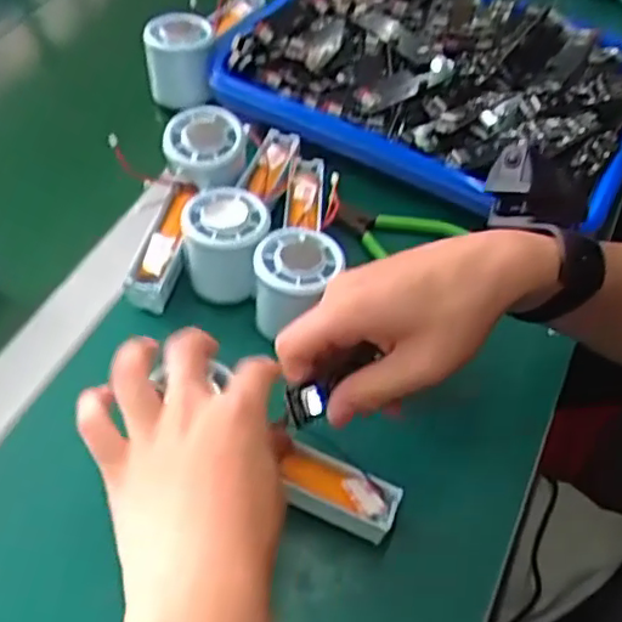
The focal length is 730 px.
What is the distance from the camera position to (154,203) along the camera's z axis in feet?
1.661

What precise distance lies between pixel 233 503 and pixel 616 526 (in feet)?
1.279

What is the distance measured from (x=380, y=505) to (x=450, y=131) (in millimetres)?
304

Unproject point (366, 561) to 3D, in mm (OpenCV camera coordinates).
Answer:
(31, 142, 416)

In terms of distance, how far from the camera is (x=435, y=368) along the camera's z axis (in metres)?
0.367

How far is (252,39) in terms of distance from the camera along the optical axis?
1.986ft

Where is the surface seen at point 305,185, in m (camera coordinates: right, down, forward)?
(-0.004, -0.091, 0.533)

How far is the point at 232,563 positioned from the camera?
0.957 feet

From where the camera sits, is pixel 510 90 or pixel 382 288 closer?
pixel 382 288

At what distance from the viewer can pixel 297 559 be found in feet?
1.323

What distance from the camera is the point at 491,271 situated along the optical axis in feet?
1.235

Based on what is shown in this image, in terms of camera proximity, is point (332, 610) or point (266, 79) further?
point (266, 79)

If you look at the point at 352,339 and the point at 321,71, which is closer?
the point at 352,339

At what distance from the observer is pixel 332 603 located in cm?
40.4

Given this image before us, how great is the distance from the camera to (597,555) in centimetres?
54.8

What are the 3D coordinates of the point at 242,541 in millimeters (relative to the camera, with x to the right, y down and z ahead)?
(-28, 94, 298)

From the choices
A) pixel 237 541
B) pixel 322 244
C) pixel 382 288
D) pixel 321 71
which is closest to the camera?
pixel 237 541

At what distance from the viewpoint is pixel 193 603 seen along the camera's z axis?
0.921ft

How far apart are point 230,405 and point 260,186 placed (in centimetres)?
27.6

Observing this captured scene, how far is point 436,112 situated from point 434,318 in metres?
0.279

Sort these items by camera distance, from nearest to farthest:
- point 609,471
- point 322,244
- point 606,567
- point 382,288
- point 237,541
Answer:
point 237,541 → point 382,288 → point 322,244 → point 606,567 → point 609,471

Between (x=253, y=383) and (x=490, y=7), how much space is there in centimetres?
49.1

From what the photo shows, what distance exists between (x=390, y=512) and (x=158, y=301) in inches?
8.16
